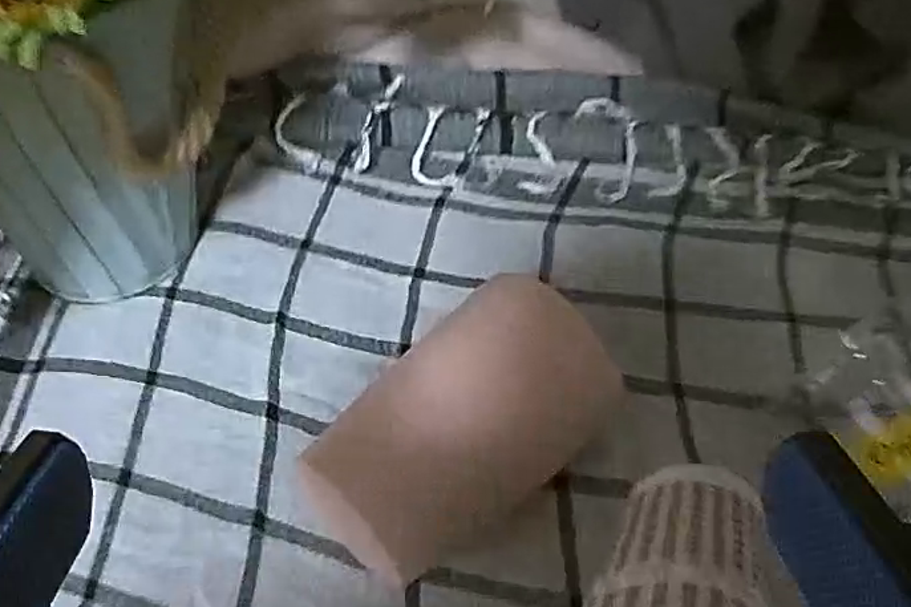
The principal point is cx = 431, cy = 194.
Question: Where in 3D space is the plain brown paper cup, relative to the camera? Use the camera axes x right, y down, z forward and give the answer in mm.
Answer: (19, 68, 266)

